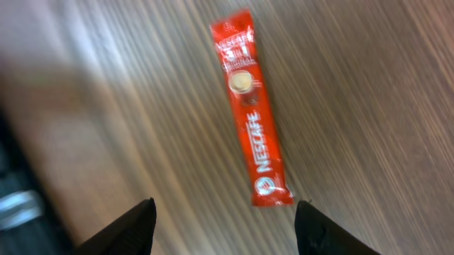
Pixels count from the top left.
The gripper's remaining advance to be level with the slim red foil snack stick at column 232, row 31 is 12.8 centimetres.
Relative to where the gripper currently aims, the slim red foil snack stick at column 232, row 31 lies 0.5 centimetres to the right and 6.4 centimetres up.
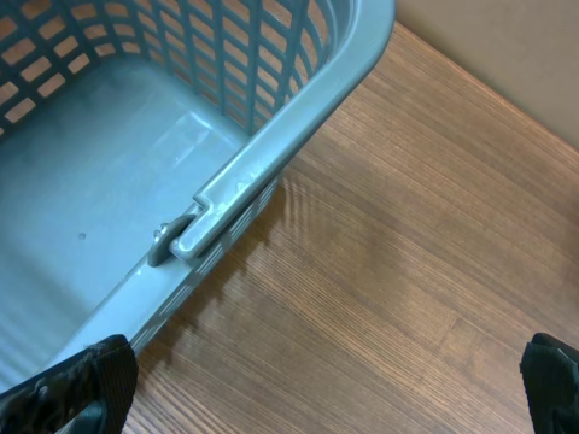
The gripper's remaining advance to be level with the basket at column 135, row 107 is 34.2 centimetres.
